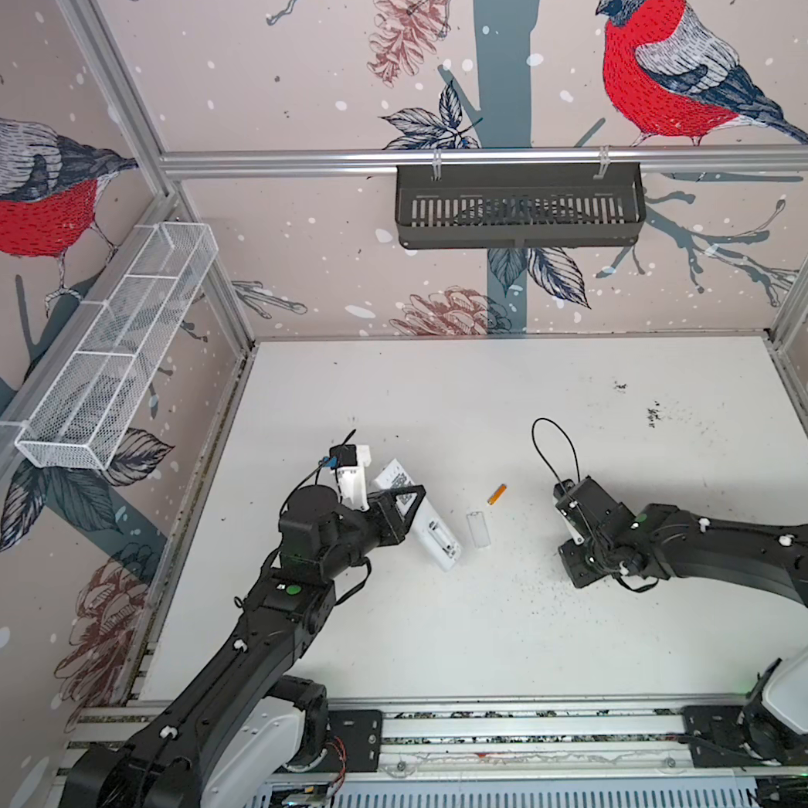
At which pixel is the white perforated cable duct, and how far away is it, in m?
(512, 796), 0.712 m
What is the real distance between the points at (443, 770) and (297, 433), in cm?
63.2
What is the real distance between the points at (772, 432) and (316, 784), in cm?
95.2
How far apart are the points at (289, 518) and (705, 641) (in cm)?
63.0
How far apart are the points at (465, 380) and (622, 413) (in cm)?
32.7
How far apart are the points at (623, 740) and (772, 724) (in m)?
0.203
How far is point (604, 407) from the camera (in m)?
1.124
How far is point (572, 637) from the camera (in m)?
0.837
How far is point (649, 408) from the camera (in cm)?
112.0
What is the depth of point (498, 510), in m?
0.980
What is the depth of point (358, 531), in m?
0.717
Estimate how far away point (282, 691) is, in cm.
66.0
